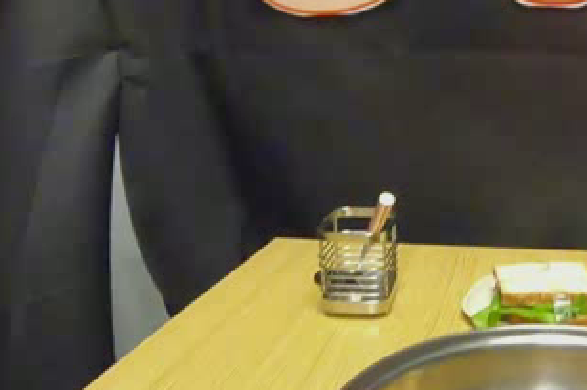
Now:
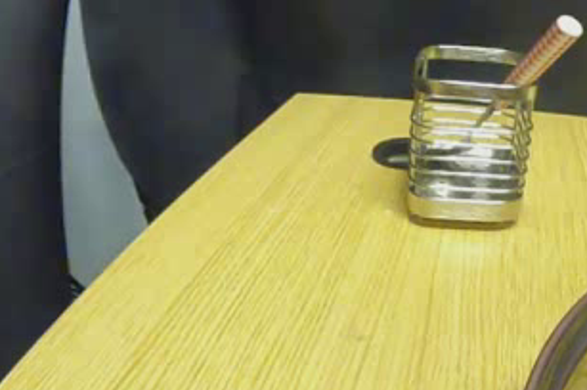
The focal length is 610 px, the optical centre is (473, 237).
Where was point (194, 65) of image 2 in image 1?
[208, 215]
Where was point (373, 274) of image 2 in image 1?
[288, 353]
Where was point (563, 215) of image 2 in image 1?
[418, 308]
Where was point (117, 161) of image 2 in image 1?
[152, 286]
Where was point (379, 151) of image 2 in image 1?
[317, 273]
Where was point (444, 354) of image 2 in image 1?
[322, 375]
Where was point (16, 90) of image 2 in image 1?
[75, 228]
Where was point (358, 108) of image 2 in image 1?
[311, 245]
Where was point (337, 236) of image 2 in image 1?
[272, 330]
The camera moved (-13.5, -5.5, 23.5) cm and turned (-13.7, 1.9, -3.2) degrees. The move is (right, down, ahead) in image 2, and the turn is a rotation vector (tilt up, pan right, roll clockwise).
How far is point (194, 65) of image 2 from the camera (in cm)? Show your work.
In image 1: (208, 215)
Lens distortion: too large to triangulate
Depth by eye: about 65.9 cm
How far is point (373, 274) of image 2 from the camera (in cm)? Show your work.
In image 1: (288, 353)
Lens distortion: too large to triangulate
Depth by eye: about 32.1 cm
